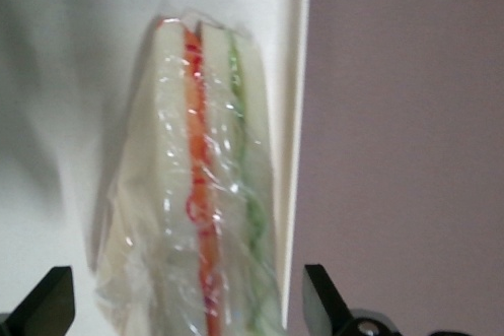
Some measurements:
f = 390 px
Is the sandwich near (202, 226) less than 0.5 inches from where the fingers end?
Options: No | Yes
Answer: No
